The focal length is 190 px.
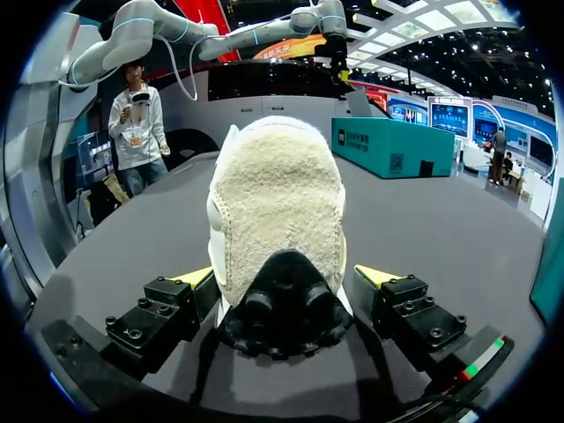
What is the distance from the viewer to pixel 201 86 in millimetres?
2086

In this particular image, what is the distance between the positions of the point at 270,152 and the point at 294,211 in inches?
0.87

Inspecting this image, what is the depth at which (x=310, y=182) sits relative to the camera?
65 mm

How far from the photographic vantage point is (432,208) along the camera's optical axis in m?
0.25

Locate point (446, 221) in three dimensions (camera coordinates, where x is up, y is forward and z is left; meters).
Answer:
(-0.029, 0.206, -0.244)

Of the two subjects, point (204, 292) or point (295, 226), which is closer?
point (295, 226)

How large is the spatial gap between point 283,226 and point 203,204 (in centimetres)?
27.8

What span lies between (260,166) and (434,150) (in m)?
0.53

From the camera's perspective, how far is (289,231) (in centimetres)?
6.4

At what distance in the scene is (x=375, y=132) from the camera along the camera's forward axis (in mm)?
390

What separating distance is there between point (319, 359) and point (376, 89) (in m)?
5.78

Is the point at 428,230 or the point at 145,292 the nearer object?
the point at 145,292

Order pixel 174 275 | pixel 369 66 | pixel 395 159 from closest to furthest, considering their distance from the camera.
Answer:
1. pixel 174 275
2. pixel 395 159
3. pixel 369 66

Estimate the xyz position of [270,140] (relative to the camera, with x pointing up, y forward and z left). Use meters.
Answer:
(0.021, 0.062, 0.005)

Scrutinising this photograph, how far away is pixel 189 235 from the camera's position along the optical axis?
213 mm

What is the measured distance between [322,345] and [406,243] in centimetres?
15.2

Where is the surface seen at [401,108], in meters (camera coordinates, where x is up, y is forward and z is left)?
(2.713, 4.148, -3.329)

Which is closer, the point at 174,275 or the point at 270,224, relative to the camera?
the point at 270,224

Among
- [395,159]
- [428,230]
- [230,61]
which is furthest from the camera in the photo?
[230,61]

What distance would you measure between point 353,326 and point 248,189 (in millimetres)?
114

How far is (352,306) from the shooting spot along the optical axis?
0.12m

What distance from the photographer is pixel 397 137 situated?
1.150 feet

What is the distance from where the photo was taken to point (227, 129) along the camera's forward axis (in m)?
2.33
